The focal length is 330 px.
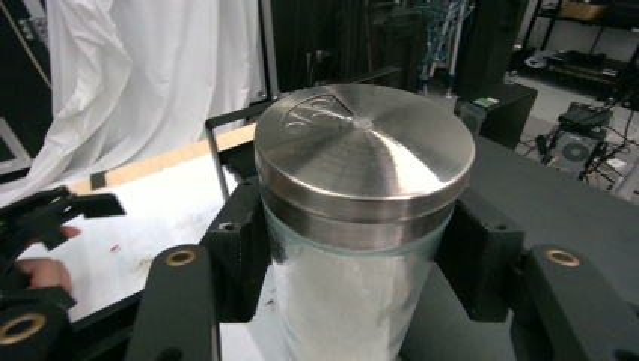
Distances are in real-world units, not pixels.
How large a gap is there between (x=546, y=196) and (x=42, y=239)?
0.418 meters

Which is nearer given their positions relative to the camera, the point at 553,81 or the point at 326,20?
the point at 326,20

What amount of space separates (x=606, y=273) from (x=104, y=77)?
1718 mm

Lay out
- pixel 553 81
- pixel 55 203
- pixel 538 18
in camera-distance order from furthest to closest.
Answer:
1. pixel 538 18
2. pixel 553 81
3. pixel 55 203

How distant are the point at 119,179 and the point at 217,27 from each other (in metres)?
1.296

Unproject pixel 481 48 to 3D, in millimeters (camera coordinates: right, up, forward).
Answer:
(1031, 833, 2069)

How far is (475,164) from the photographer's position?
263 mm

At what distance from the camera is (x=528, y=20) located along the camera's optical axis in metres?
2.629

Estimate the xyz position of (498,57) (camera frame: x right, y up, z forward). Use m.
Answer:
(1.152, 0.787, 2.096)

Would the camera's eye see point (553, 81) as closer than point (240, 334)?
No

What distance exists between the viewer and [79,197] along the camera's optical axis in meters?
0.301

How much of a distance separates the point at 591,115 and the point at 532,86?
140.1cm

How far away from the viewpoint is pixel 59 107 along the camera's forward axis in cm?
141.6

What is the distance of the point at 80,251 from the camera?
388mm

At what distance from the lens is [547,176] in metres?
0.247

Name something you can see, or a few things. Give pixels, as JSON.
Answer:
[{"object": "brushed-steel lid", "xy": [363, 151]}]

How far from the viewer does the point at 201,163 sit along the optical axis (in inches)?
20.88

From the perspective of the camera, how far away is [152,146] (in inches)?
66.66
